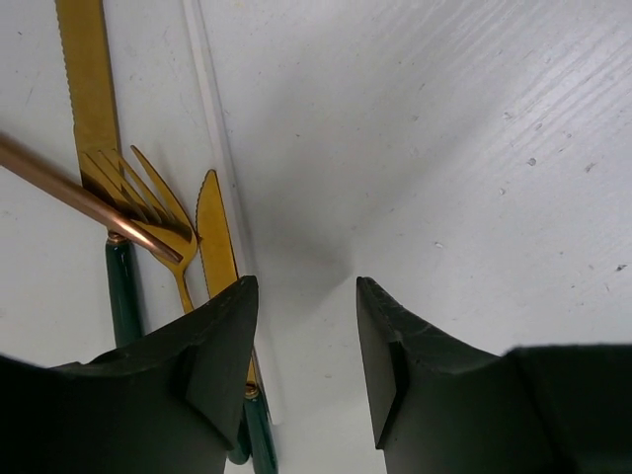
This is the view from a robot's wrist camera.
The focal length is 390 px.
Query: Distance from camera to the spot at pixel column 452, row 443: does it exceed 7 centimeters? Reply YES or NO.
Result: NO
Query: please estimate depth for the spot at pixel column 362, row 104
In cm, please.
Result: Approximately 12.4 centimeters.
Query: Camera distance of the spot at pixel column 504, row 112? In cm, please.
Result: Estimated at 12.3 centimeters.
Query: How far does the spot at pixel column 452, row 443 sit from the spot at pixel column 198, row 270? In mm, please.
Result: 131 millimeters
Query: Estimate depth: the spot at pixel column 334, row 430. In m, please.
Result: 0.215 meters from the camera.
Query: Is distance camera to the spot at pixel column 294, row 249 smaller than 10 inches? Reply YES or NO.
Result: YES
